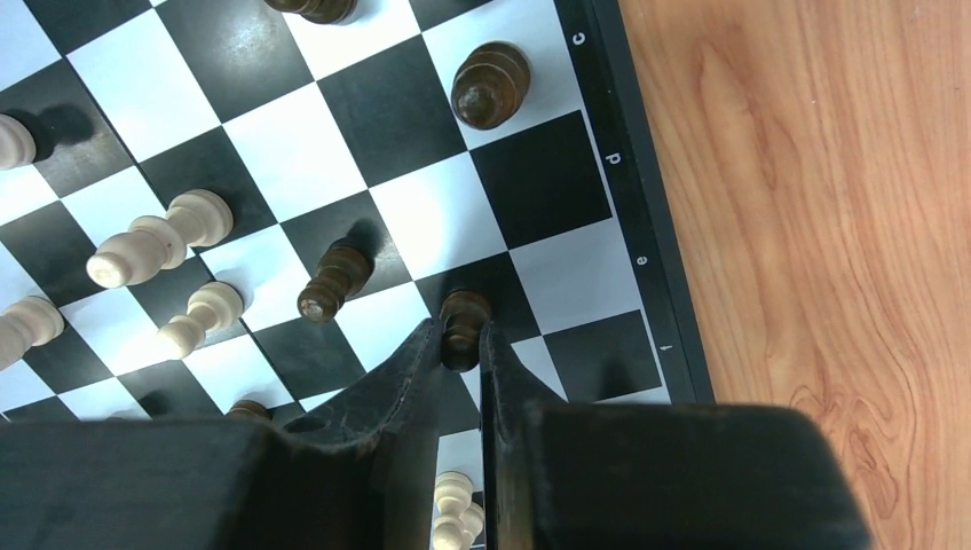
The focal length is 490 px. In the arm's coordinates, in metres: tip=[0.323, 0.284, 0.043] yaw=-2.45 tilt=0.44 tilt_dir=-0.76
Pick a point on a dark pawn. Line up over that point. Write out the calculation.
Dark pawn: pixel (466, 312)
Going straight down, the gripper lands at: (461, 331)
Gap right in the image ≈ 0.002 m
Gap up in the image ≈ 0.006 m
Image right, in the arm's axes = (cos(yaw), sin(yaw)) = (cos(-2.45), sin(-2.45)) = (-0.770, -0.638)
Image up, in the arm's axes = (-sin(yaw), cos(yaw)) = (0.638, -0.770)
Move = gap right × image right + gap up × image up = 0.002 × (-0.770, -0.638) + 0.006 × (0.638, -0.770) = (0.002, -0.006) m
Target = tip + move = (0.323, 0.284) + (0.002, -0.006) = (0.325, 0.278) m
Length of the move = √(0.002² + (-0.006)²) = 0.006 m
Lined up already (within 0.02 m)? 0.006 < 0.02, so yes
